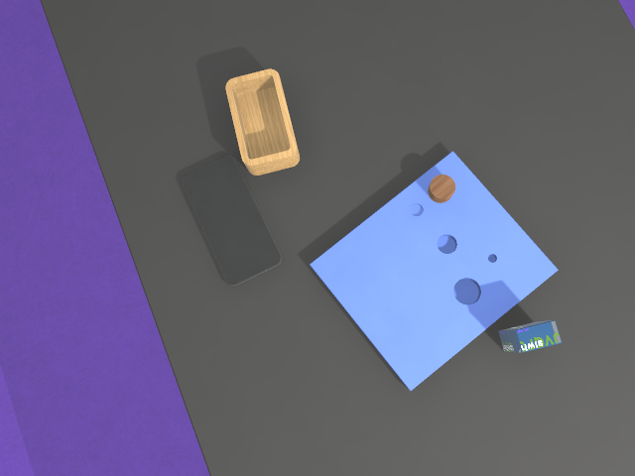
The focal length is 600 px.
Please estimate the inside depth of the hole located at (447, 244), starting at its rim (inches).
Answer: approximately 0.4 inches
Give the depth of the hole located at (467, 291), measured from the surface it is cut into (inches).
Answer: approximately 0.5 inches
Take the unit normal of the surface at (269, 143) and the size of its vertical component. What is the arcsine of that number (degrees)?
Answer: approximately 90°
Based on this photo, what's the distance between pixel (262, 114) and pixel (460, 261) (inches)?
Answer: approximately 11.0 inches
